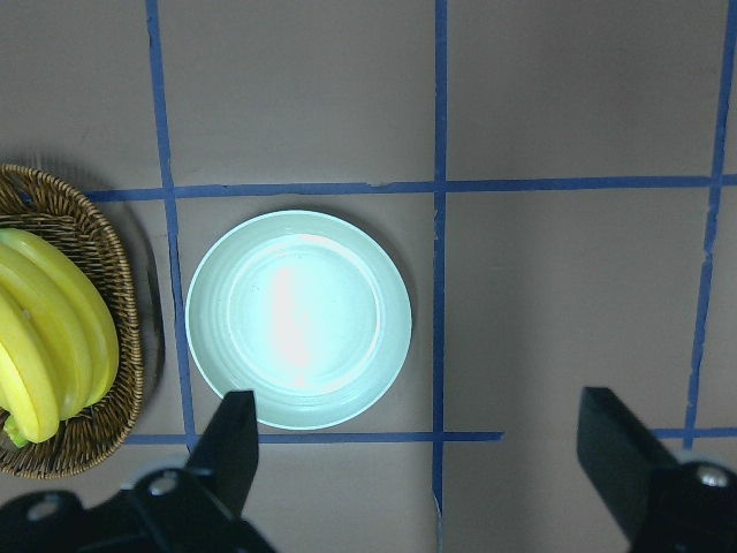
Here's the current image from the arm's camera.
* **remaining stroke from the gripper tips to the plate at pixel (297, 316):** 0.318 m
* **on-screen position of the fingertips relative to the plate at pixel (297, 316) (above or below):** below
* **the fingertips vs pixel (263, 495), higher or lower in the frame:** higher
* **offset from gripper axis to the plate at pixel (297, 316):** 0.091 m left; 0.066 m down
